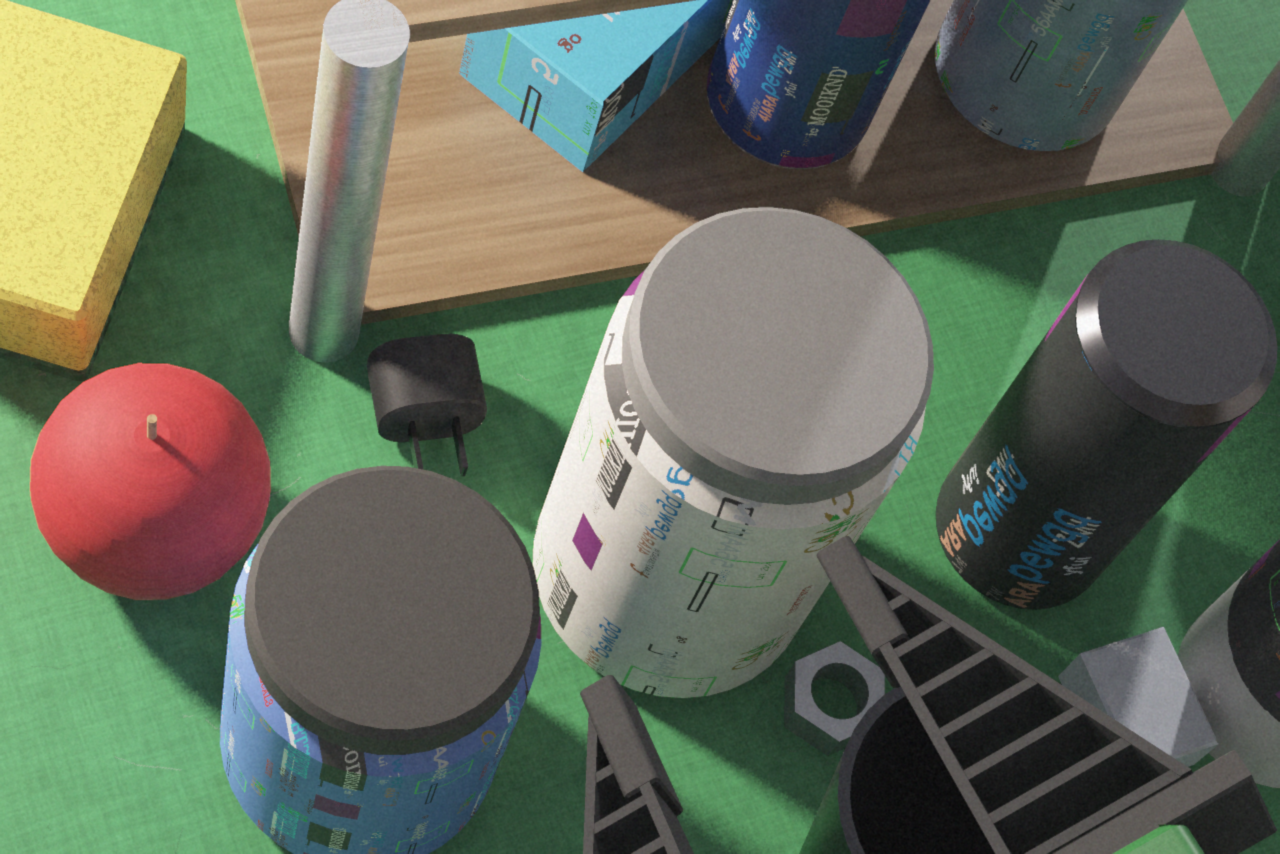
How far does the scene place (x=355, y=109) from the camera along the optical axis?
0.611 m

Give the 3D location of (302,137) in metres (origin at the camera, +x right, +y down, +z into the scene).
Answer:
(-0.101, -0.087, 0.755)

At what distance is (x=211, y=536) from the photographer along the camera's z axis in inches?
25.82

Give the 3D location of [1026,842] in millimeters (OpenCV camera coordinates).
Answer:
(59, 63, 383)

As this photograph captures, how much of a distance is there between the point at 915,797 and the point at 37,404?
0.268m

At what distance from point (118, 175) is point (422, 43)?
119 millimetres

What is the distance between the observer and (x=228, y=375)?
2.381ft

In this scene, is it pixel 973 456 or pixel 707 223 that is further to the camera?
pixel 973 456

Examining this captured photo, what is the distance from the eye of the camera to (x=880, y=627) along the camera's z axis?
41.2 cm

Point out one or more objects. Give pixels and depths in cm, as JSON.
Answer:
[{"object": "can", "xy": [1105, 422], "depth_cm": 63.4}]

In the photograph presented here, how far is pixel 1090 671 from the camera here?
71.1 cm

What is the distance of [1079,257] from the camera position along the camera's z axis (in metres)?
0.795

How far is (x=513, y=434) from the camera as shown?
0.734 metres

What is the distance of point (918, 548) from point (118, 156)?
256mm

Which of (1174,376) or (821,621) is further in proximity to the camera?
(821,621)

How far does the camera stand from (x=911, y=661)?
40.8cm

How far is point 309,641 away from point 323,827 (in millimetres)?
74

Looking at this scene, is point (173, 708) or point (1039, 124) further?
point (1039, 124)
